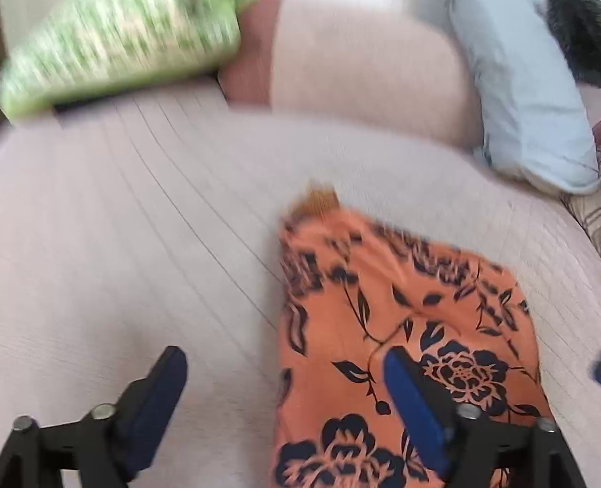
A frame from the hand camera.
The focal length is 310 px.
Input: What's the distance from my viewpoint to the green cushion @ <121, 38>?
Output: 28.7 cm
